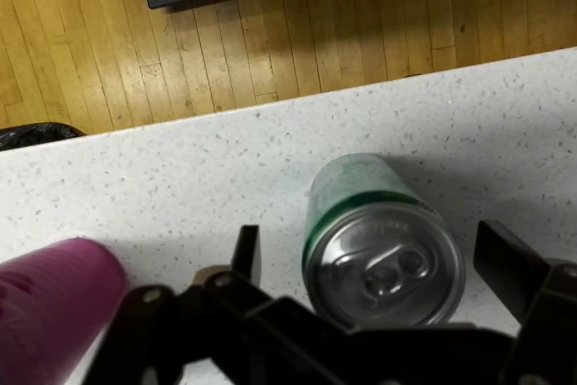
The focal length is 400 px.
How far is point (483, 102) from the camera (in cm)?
22.1
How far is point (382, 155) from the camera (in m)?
0.231
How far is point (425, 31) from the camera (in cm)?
105.0
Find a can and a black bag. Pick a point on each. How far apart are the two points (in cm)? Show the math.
Can: pixel (383, 267), depth ≈ 13.3 cm
Black bag: pixel (5, 139), depth ≈ 63.7 cm
Difference across the image ≈ 49.7 cm
Depth difference = 63.7 - 13.3 = 50.4 cm
Total distance = sqrt(difference across the image^2 + depth difference^2) = sqrt(49.7^2 + 50.4^2) = 70.8 cm
